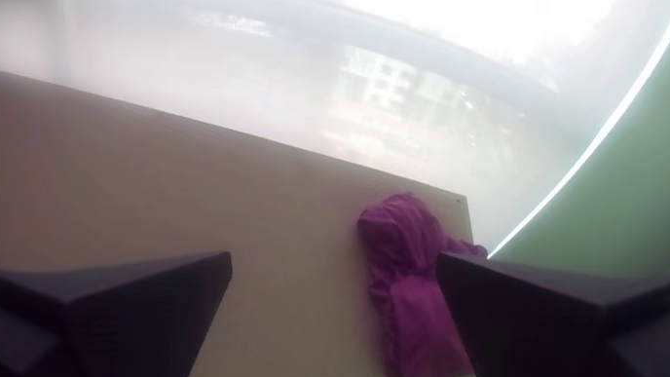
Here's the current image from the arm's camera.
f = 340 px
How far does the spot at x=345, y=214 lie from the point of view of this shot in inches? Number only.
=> 20
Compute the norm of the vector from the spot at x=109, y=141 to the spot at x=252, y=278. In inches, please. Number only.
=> 14
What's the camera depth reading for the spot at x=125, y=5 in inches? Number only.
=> 23
